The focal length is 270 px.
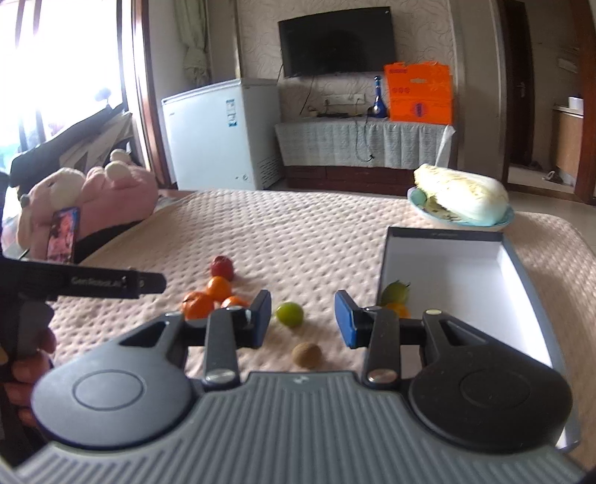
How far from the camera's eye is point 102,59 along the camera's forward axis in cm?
145.4

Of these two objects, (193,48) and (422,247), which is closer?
(422,247)

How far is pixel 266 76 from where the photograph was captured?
7.114 ft

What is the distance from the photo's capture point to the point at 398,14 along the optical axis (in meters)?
1.519

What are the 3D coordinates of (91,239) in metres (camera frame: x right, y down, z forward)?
(-0.443, 0.022, 0.456)

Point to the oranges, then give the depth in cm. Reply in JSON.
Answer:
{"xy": [218, 289], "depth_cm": 31.0}

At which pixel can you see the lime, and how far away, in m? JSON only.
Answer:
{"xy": [289, 314], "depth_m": 0.267}

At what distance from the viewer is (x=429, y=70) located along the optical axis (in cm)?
129.9

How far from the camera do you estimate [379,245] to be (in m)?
0.402

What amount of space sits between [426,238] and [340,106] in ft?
6.541

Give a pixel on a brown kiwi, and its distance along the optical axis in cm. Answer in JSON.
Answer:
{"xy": [306, 354], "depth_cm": 22.0}

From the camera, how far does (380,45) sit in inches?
64.71

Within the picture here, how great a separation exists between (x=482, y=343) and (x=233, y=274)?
13.53 inches

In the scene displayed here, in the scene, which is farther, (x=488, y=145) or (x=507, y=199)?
(x=488, y=145)

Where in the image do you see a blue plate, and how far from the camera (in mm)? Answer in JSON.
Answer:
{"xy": [442, 221], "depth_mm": 387}

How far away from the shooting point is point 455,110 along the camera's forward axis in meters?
1.673

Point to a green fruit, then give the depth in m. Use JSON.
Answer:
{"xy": [396, 292], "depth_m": 0.268}

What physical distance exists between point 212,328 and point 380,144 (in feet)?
5.820

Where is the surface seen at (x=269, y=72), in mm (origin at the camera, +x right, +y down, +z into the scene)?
(-290, -1368, 2142)

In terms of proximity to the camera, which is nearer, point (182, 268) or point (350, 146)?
point (182, 268)

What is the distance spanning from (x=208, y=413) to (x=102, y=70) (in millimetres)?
2511

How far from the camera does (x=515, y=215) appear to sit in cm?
43.3
